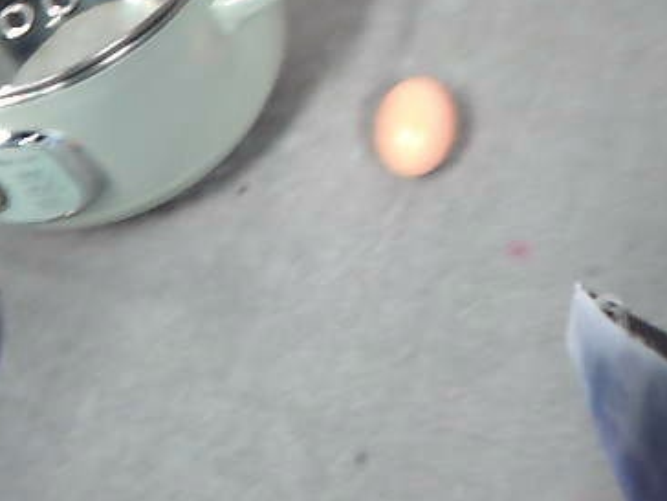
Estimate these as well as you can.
(1) How close are the fingertips to the egg, distance-wise? No need to be exact.
Solution: roughly 314 millimeters
